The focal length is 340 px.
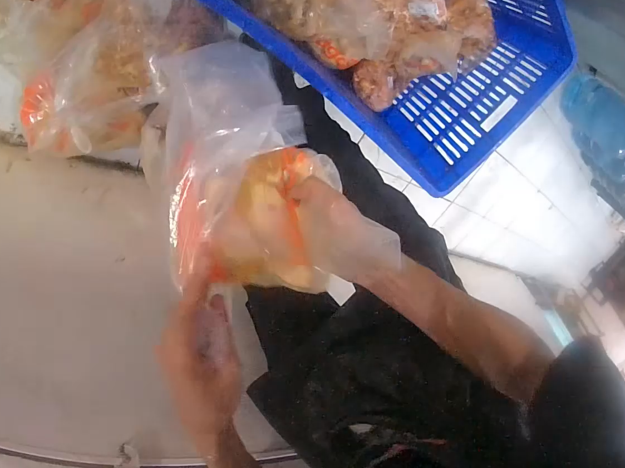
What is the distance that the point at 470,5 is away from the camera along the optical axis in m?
0.630

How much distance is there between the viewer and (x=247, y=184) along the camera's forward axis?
317 mm

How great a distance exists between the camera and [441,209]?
1556mm

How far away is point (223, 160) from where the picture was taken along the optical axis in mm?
328

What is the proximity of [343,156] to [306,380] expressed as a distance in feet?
1.334

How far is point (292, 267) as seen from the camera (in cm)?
32.0

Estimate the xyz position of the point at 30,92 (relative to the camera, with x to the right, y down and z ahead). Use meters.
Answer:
(-0.602, -0.311, 0.498)

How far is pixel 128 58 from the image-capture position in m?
0.488

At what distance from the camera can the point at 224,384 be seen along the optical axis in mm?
260

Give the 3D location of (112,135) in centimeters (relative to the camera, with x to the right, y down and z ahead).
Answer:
(-49.6, -24.9, 72.1)

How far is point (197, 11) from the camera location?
524mm

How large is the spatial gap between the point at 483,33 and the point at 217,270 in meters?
0.828

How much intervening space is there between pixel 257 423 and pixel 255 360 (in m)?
0.118

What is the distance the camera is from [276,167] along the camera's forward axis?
0.352 meters

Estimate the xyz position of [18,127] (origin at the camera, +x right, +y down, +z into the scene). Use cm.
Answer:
(-82.1, -30.4, 65.2)
